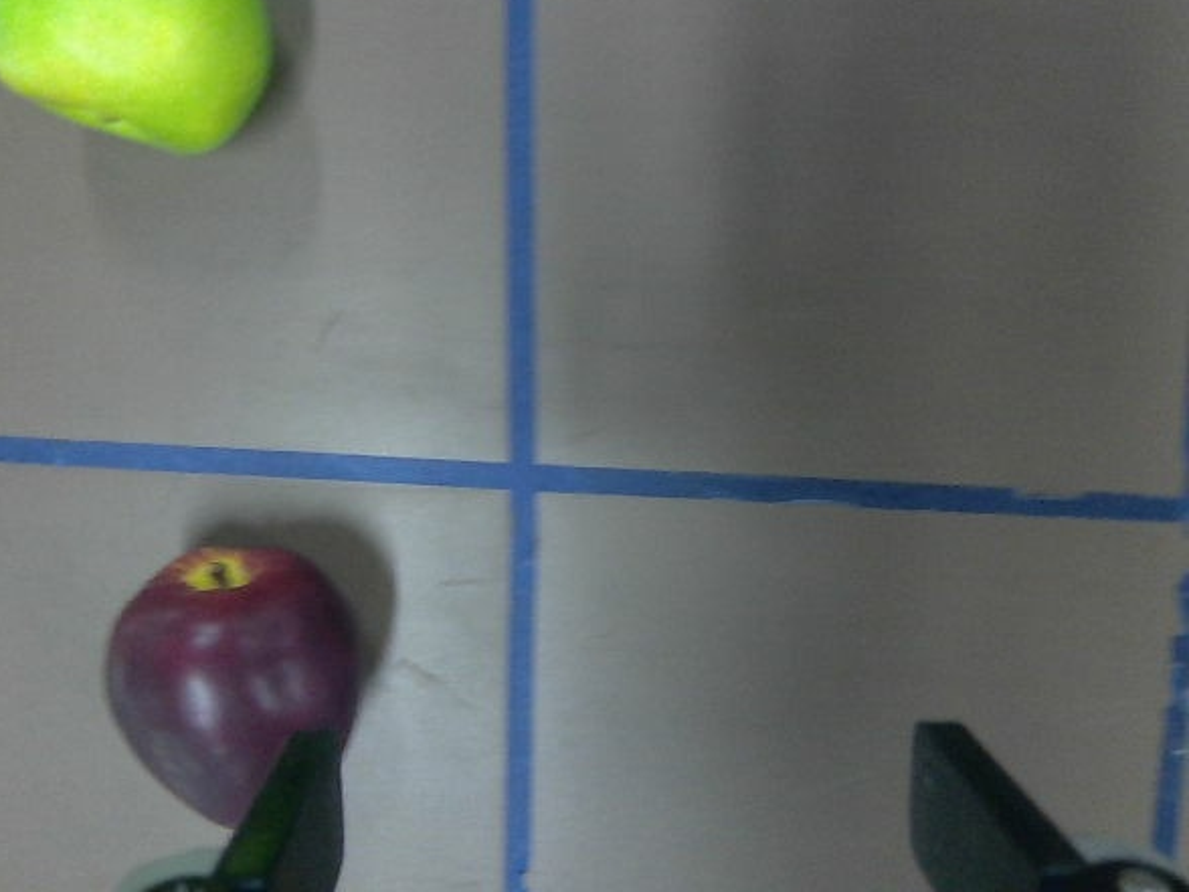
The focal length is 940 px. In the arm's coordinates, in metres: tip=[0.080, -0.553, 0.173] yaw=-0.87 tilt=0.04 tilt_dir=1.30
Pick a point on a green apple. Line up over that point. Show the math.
Green apple: at (120, 31)
Spot straight below the gripper: (597, 529)
Gap right in the picture ≈ -0.127 m
Gap up in the picture ≈ 0.153 m
Picture right, in the arm's axes = (cos(yaw), sin(yaw)) = (cos(-0.87), sin(-0.87)) = (0.645, -0.764)
Picture up, in the arm's axes = (-sin(yaw), cos(yaw)) = (0.764, 0.645)
Move = gap right · picture right + gap up · picture up = -0.127 · (0.645, -0.764) + 0.153 · (0.764, 0.645) = (0.035, 0.196) m
New position = tip + move = (0.080, -0.553) + (0.035, 0.196) = (0.115, -0.357) m
Length of the move = √(0.035² + 0.196²) = 0.199 m
Lined up already (within 0.02 m)? 0.199 ≥ 0.02, so no
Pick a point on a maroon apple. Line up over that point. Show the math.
Maroon apple: at (229, 680)
Spot straight below the gripper: (597, 529)
Gap right in the picture ≈ -0.114 m
Gap up in the picture ≈ -0.034 m
Picture right, in the arm's axes = (cos(yaw), sin(yaw)) = (cos(-0.87), sin(-0.87)) = (0.645, -0.764)
Picture up, in the arm's axes = (-sin(yaw), cos(yaw)) = (0.764, 0.645)
Move = gap right · picture right + gap up · picture up = -0.114 · (0.645, -0.764) + (-0.034) · (0.764, 0.645) = (-0.100, 0.065) m
New position = tip + move = (0.080, -0.553) + (-0.100, 0.065) = (-0.020, -0.488) m
Length of the move = √((-0.100)² + 0.065²) = 0.119 m
Lined up already (within 0.02 m)? 0.119 ≥ 0.02, so no
